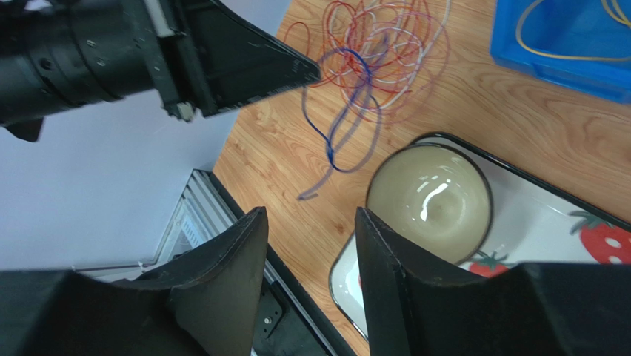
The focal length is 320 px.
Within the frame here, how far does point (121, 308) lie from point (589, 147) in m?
0.382

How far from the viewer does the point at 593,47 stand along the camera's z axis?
29.8 cm

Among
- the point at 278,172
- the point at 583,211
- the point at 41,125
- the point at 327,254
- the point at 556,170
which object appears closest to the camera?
the point at 41,125

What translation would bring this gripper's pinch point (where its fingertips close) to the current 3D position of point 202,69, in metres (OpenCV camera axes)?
(-0.065, -0.082, 0.042)

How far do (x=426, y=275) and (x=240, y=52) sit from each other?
0.184 metres

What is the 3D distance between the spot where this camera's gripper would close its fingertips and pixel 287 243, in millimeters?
392

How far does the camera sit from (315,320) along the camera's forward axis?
0.473 metres

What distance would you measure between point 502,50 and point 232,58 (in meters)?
0.251

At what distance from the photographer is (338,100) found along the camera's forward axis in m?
0.495

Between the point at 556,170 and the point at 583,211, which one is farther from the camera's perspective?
the point at 556,170

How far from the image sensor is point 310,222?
0.501 m

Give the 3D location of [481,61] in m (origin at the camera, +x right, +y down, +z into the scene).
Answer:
(0.195, -0.132, 0.365)

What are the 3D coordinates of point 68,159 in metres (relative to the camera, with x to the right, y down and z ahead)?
(-0.443, -0.030, 0.575)

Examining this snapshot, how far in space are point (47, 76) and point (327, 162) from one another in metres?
0.366

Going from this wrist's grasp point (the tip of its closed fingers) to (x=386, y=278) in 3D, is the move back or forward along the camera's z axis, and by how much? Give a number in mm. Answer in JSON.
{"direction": "back", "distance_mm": 69}

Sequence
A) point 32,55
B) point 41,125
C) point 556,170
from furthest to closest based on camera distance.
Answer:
point 556,170 → point 41,125 → point 32,55

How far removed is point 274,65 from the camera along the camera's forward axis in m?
0.215

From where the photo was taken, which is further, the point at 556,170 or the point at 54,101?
the point at 556,170

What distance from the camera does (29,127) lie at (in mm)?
207

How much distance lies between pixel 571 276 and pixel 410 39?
0.449m

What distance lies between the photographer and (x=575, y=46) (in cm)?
30.7

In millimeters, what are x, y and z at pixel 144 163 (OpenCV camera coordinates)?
(-352, -25, 668)

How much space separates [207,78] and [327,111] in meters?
0.328

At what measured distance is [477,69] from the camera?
0.367 metres

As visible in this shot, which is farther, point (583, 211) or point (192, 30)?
point (583, 211)

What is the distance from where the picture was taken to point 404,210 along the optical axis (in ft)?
1.237

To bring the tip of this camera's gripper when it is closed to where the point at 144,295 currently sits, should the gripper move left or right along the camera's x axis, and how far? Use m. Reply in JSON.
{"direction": "left", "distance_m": 0.023}
